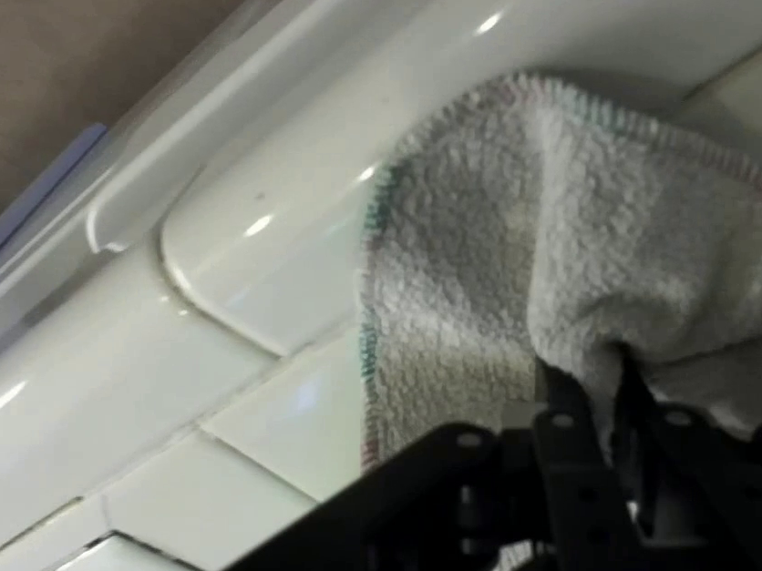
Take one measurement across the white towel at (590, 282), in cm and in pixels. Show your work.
Actual size: about 6.8 cm
Opposite edges: (571, 84), (603, 407)
Apparent size = sqrt((603 - 571)^2 + (407 - 84)^2) = 325 px
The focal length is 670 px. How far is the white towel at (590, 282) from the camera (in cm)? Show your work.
Distance = focal length * actual size / apparent size = 670 * 6.8 / 325 = 14.0 cm
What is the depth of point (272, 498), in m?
0.210
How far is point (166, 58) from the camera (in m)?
1.040
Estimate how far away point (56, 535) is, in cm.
21.4
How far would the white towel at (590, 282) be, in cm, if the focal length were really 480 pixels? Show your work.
Distance = focal length * actual size / apparent size = 480 * 6.8 / 325 = 10.0 cm
